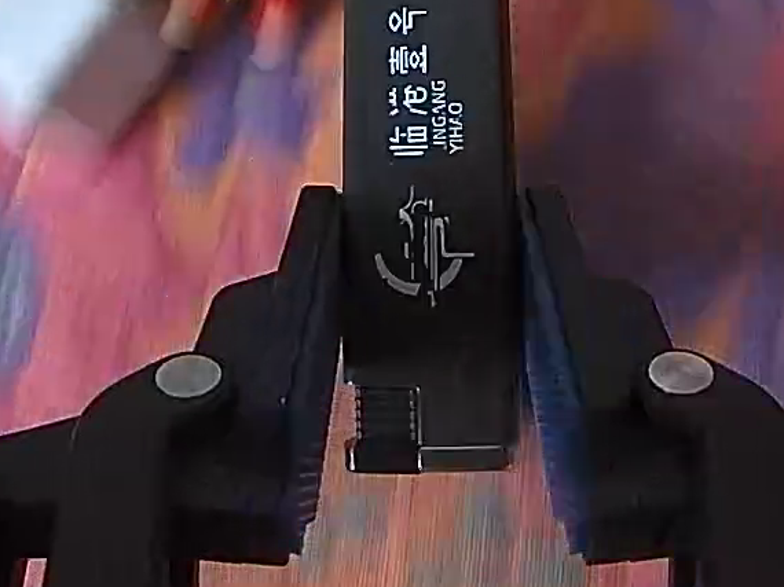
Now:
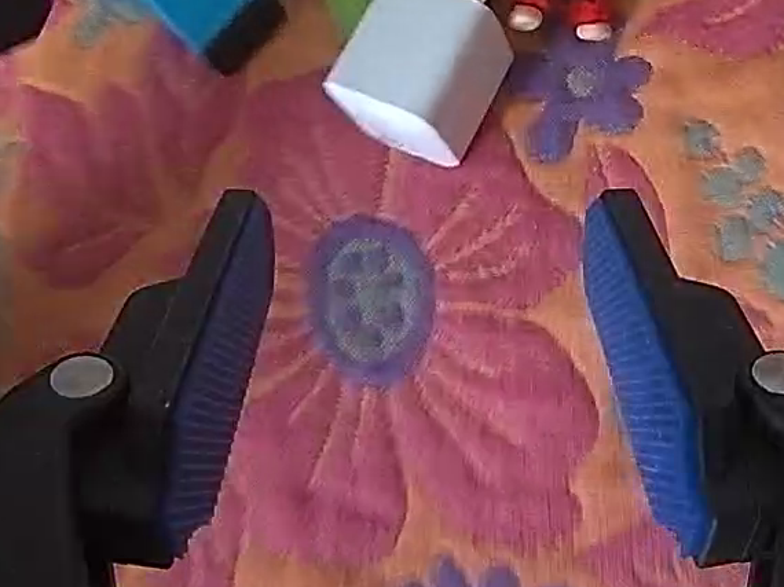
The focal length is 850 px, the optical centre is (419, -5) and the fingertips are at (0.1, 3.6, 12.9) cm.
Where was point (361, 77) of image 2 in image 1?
out of view
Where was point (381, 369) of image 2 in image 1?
out of view
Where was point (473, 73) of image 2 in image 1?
[118, 57]
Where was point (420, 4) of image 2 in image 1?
out of view
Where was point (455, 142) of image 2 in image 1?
[100, 131]
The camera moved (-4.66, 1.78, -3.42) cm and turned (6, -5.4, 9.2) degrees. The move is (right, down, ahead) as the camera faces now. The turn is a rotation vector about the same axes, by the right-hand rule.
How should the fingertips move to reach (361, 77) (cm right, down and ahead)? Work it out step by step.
Match in image 1: out of view, so can't triangulate
Depth by eye ≈ 17.0 cm
Right of the camera = (x - centre x) × depth / focal length = (361 - 419) × 17.0 / 850 = -1.2 cm
Down from the camera = (y - centre y) × depth / focal length = (77 - (-5)) × 17.0 / 850 = 1.6 cm
Offset = (right, down, depth) - fingertips = (-1.2, 1.6, 17.0) - (0.1, 3.6, 12.9) = (-1.3, -2.0, 4.1) cm
Would the fingertips close on that exact spot? no
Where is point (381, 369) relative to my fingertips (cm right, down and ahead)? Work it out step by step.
Match in image 1: out of view, so can't triangulate
Depth by eye ≈ 16.0 cm
Right of the camera ≈ -0.8 cm
Down from the camera ≈ 7.6 cm
Offset = (right, down, depth) - fingertips = (-0.8, 7.6, 16.0) - (0.1, 3.6, 12.9) = (-0.9, 4.0, 3.1) cm
Would the fingertips close on that exact spot? no
